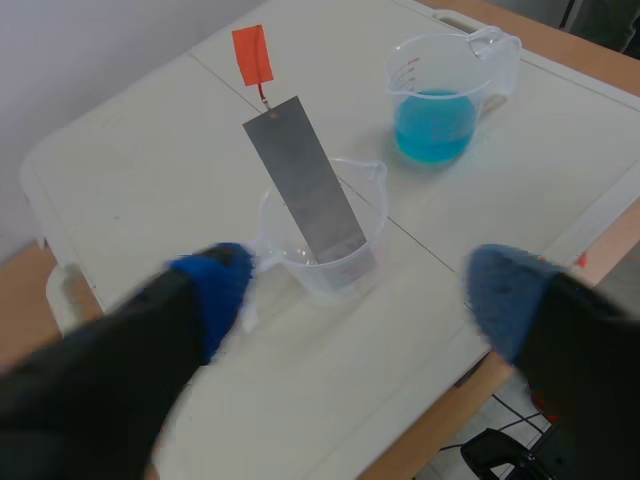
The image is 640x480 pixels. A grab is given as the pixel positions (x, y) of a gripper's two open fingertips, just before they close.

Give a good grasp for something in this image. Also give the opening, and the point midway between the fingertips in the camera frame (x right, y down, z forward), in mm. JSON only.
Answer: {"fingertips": [[229, 83], [289, 63]], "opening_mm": 45, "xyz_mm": [-46, -125, 281]}

